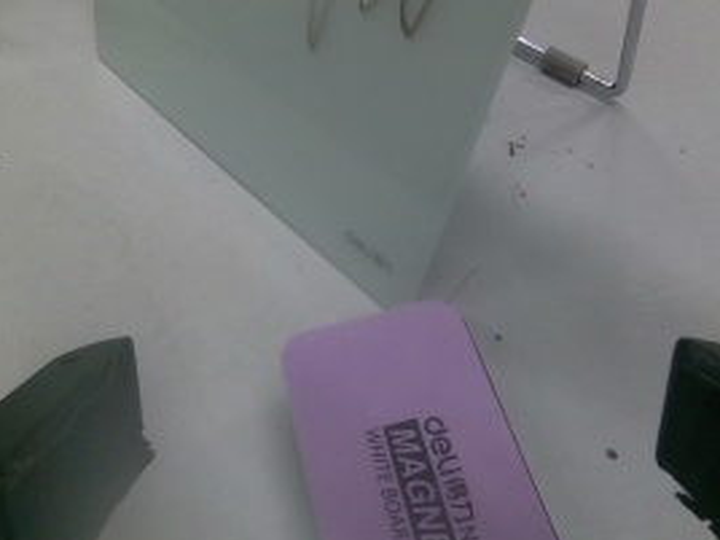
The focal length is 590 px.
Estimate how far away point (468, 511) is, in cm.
12.8
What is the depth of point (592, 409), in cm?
17.0
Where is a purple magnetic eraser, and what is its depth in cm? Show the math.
Position in the image: (436, 476)
Edges: (317, 517), (527, 470)
Apparent size = sqrt((527 - 317)^2 + (517 - 470)^2) = 215 px
Physical size ≈ 4.9 cm
Depth = focal length * physical size / apparent size = 590 * 4.9 / 215 = 13.4 cm
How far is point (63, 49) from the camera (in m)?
0.29
